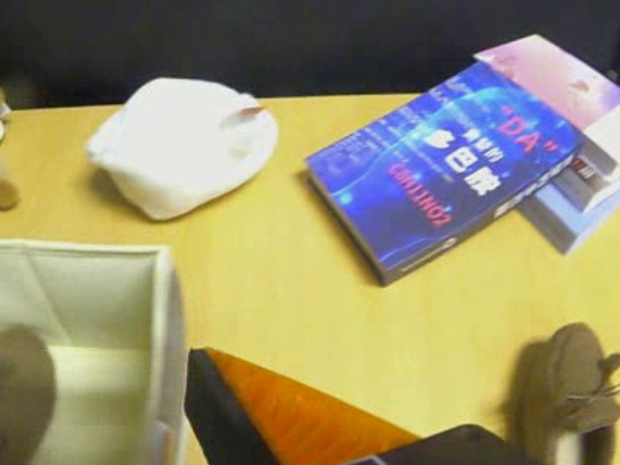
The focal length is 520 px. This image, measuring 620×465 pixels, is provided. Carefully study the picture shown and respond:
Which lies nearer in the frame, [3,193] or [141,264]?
[141,264]

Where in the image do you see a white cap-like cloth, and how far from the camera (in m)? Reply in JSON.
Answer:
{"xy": [184, 141], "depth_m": 0.446}

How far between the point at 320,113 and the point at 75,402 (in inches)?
18.83

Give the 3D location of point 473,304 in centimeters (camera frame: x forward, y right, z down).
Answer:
(47.6, 16.3, 7.9)

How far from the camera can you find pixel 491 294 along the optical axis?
482 mm

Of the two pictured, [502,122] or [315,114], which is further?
[315,114]

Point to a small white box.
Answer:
[595,173]

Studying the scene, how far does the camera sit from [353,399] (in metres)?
0.410

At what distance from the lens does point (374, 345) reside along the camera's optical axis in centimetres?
44.3

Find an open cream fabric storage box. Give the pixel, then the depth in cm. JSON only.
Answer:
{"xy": [127, 309], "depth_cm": 32.2}

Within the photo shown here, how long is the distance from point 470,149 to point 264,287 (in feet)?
0.837

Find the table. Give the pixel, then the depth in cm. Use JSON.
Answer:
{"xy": [301, 309], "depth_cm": 46.3}

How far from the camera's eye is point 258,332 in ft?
1.454

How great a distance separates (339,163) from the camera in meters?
0.531

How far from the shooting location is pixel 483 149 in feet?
1.667

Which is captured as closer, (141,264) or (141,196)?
(141,264)

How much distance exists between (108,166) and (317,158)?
0.215m

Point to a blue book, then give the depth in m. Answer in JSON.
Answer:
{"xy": [443, 173], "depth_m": 0.502}

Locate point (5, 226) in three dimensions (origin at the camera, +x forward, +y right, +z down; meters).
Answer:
(0.474, -0.314, 0.000)

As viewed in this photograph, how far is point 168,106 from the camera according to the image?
0.448 metres

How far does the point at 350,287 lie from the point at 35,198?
0.353 meters

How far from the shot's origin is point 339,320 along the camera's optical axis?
457 millimetres
